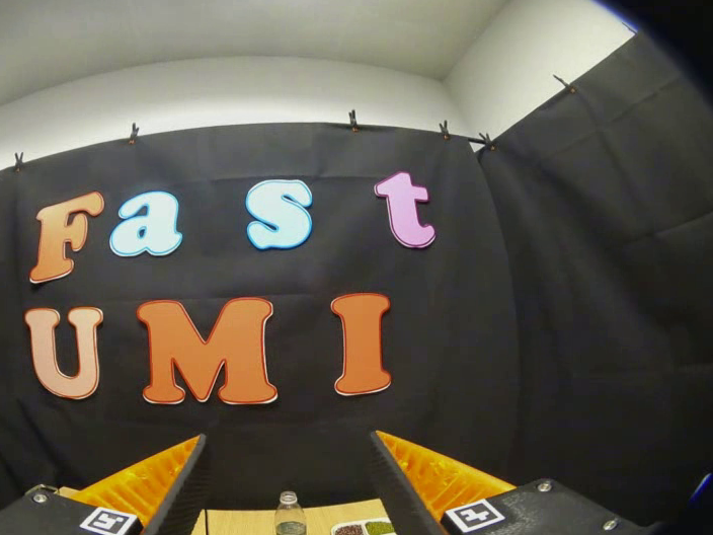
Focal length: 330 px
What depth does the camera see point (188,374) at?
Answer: 27.9 inches
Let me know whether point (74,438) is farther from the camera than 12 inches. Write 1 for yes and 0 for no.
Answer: 1
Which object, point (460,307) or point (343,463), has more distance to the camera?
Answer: point (460,307)
